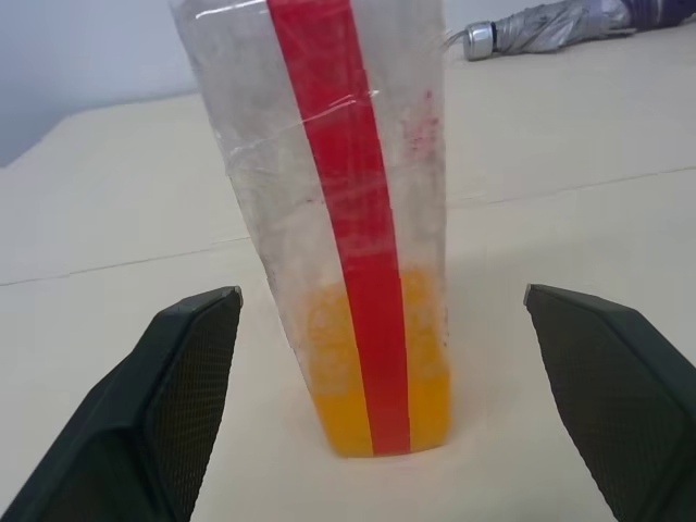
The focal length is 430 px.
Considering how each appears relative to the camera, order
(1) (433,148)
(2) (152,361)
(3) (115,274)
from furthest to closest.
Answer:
(3) (115,274)
(1) (433,148)
(2) (152,361)

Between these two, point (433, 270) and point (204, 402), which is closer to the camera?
point (204, 402)

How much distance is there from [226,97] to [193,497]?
0.072m

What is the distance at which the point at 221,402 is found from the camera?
0.285 feet

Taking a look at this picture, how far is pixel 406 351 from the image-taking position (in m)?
0.110

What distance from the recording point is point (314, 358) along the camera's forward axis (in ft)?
0.368

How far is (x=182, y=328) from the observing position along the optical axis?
0.073m

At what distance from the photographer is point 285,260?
0.098m

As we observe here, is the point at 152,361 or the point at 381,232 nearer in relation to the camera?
the point at 152,361

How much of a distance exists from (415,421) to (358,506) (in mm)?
28

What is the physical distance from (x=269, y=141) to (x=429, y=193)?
35 millimetres

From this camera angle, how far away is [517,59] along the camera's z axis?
1.460 feet

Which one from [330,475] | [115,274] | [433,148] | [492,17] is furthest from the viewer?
[492,17]

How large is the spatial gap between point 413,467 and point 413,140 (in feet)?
0.306

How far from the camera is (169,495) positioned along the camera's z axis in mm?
63

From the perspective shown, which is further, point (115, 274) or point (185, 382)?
point (115, 274)

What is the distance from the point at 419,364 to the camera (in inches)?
4.44

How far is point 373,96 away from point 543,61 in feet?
1.424

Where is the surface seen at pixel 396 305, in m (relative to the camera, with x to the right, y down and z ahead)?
(0.011, 0.010, 0.103)

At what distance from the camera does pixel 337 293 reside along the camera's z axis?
3.99 inches

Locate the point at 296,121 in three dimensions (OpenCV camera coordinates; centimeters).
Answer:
(-1.0, -2.8, 8.3)

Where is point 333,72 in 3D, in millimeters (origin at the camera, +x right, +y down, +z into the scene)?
(-3, -34, 76)
